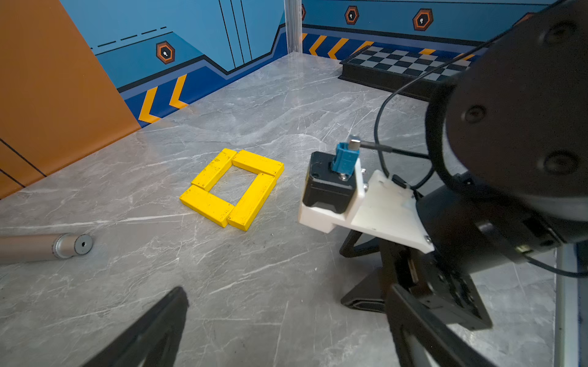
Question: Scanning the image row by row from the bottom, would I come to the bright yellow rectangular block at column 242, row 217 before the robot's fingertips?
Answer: no

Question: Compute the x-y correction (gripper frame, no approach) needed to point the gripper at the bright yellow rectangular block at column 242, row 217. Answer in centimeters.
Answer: left 6.3 cm, down 8.3 cm

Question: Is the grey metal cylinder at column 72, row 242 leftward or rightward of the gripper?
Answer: left

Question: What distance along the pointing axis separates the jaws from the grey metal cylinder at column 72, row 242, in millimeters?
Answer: 140 mm

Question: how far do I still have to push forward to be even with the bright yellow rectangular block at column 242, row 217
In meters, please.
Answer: 0.169 m

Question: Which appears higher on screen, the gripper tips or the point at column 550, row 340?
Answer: the gripper tips

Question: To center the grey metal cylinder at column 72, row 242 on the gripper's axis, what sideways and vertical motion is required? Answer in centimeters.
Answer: left 27.8 cm, down 10.0 cm

